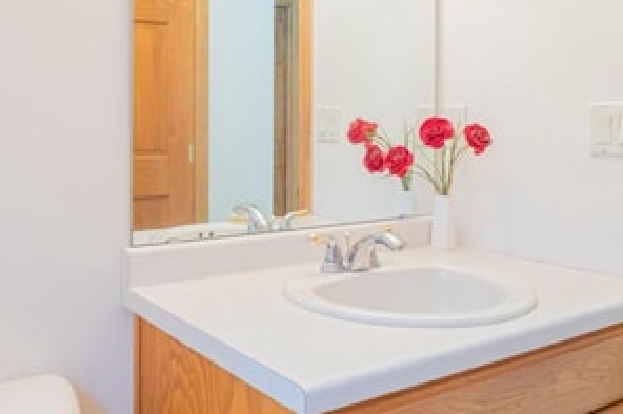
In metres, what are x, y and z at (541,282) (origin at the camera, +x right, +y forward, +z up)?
(0.44, 1.38, -0.14)

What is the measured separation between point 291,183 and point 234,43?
0.35 m

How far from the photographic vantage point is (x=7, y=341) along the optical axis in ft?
3.63

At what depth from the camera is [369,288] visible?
1.37 metres

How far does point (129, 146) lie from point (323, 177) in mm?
512

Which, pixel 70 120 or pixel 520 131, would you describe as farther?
pixel 520 131

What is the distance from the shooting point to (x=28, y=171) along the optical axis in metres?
1.09

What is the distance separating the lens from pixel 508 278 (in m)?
1.38

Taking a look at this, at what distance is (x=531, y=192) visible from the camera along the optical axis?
154 centimetres

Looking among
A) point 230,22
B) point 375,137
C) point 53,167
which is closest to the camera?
point 53,167

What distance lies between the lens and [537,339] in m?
1.09

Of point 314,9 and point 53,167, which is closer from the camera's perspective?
point 53,167

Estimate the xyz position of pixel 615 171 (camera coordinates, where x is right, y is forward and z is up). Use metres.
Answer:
(0.60, 1.40, 0.08)

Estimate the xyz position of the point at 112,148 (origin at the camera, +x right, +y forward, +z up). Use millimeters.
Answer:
(-382, 1182, 113)

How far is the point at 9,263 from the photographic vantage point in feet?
3.58

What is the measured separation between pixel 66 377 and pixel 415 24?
1.18 meters

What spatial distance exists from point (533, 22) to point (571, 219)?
17.5 inches

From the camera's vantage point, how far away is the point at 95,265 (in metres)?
1.19

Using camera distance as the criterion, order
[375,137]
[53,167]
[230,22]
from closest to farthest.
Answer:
[53,167], [230,22], [375,137]

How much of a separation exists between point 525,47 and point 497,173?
30 cm

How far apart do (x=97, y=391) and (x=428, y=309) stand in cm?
71

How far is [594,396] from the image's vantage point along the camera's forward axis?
49.0 inches

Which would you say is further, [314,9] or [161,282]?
[314,9]
